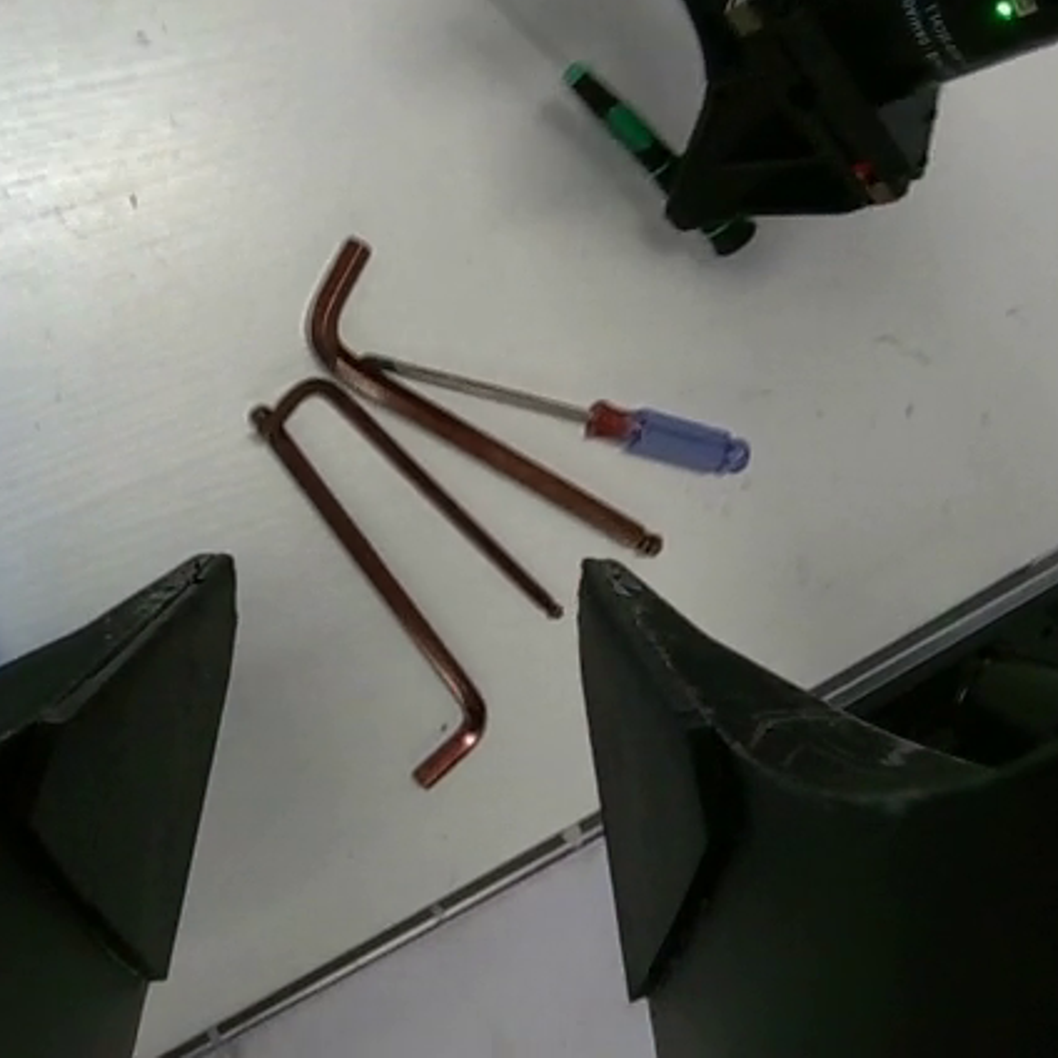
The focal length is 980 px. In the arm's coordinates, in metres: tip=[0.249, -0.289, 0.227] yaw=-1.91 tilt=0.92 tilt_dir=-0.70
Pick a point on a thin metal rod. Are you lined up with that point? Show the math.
Thin metal rod: at (338, 358)
Spot straight below the gripper: (176, 492)
Gap right in the image ≈ 0.056 m
Gap up in the image ≈ 0.047 m
Image right, in the arm's axes = (cos(yaw), sin(yaw)) = (cos(-1.91), sin(-1.91)) = (-0.333, -0.943)
Image up, in the arm's axes = (-sin(yaw), cos(yaw)) = (0.943, -0.333)
Move = gap right × image right + gap up × image up = 0.056 × (-0.333, -0.943) + 0.047 × (0.943, -0.333) = (0.026, -0.068) m
Goal = tip + move = (0.249, -0.289) + (0.026, -0.068) = (0.275, -0.357) m
Length of the move = √(0.026² + (-0.068)²) = 0.073 m
Lined up (within 0.02 m)? 0.073 ≥ 0.02, so no
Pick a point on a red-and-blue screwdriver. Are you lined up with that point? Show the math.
Red-and-blue screwdriver: at (687, 445)
Spot straight below the gripper: (176, 492)
Gap right in the image ≈ 0.205 m
Gap up in the image ≈ 0.015 m
Image right, in the arm's axes = (cos(yaw), sin(yaw)) = (cos(-1.91), sin(-1.91)) = (-0.333, -0.943)
Image up, in the arm's axes = (-sin(yaw), cos(yaw)) = (0.943, -0.333)
Move = gap right × image right + gap up × image up = 0.205 × (-0.333, -0.943) + 0.015 × (0.943, -0.333) = (-0.054, -0.198) m
Goal = tip + move = (0.249, -0.289) + (-0.054, -0.198) = (0.195, -0.487) m
Length of the move = √((-0.054)² + (-0.198)²) = 0.205 m
Lined up (within 0.02 m)? 0.205 ≥ 0.02, so no
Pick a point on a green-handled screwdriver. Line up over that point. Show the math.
Green-handled screwdriver: at (620, 121)
Spot straight below the gripper: (176, 492)
Gap right in the image ≈ 0.157 m
Gap up in the image ≈ 0.137 m
Image right, in the arm's axes = (cos(yaw), sin(yaw)) = (cos(-1.91), sin(-1.91)) = (-0.333, -0.943)
Image up, in the arm's axes = (-sin(yaw), cos(yaw)) = (0.943, -0.333)
Move = gap right × image right + gap up × image up = 0.157 × (-0.333, -0.943) + 0.137 × (0.943, -0.333) = (0.077, -0.194) m
Goal = tip + move = (0.249, -0.289) + (0.077, -0.194) = (0.326, -0.483) m
Length of the move = √(0.077² + (-0.194)²) = 0.209 m
Lined up before moving (within 0.02 m)? 0.209 ≥ 0.02, so no
